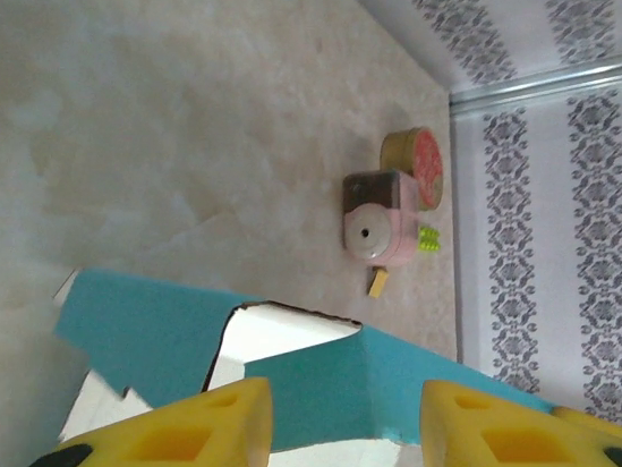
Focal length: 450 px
1. What forward distance along the approach axis separates the fingertips from the small yellow block located at (x=381, y=273) in inches? A rough figure will do.
13 inches
